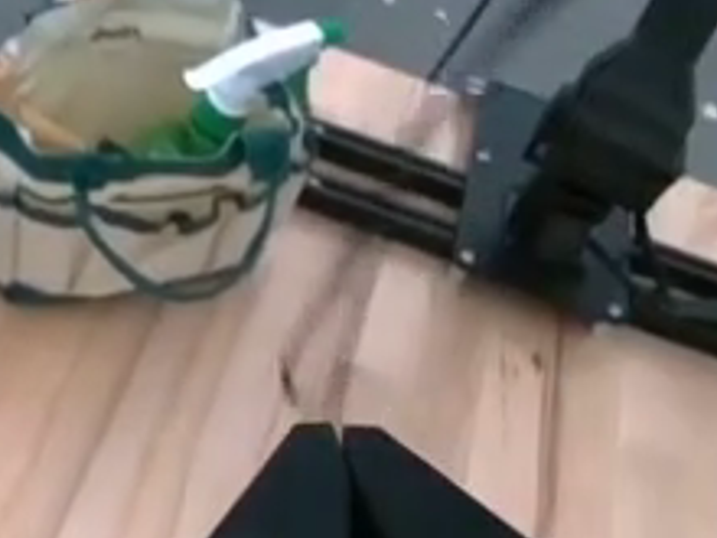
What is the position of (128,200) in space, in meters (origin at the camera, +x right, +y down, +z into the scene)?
(-0.120, -0.035, 0.539)

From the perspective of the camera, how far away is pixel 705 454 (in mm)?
703

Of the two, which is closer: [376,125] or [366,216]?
[366,216]

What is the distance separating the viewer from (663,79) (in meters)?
0.64

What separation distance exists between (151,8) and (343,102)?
0.746ft

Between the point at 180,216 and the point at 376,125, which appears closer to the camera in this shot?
the point at 180,216

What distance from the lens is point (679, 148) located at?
0.66 m

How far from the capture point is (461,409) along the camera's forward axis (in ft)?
2.19

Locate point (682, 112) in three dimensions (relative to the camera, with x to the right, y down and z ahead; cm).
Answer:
(19.0, -9.3, 65.3)

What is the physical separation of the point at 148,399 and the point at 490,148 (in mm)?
336

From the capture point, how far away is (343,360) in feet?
2.18

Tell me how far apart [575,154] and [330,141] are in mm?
183

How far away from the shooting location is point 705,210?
2.858 feet

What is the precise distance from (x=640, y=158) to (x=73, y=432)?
371 mm

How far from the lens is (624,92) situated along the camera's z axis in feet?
2.13

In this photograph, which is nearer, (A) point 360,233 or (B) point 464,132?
(A) point 360,233

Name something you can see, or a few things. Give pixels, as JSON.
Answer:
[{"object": "beige gardening bag", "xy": [125, 145]}]

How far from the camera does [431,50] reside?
2.38 metres
